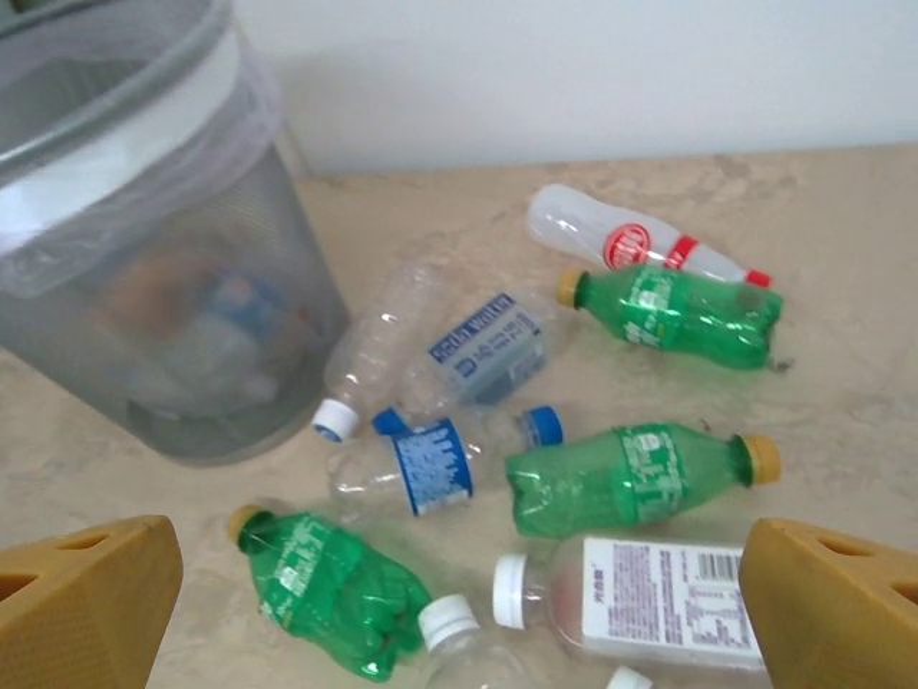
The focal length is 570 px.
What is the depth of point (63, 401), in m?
0.56
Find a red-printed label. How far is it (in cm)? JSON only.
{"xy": [626, 247], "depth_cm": 46.1}
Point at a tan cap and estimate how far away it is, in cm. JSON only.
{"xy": [763, 451], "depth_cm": 33.0}
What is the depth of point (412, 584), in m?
0.34
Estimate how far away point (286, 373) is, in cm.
43.3
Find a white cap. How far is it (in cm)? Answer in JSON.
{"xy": [448, 616], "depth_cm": 30.8}
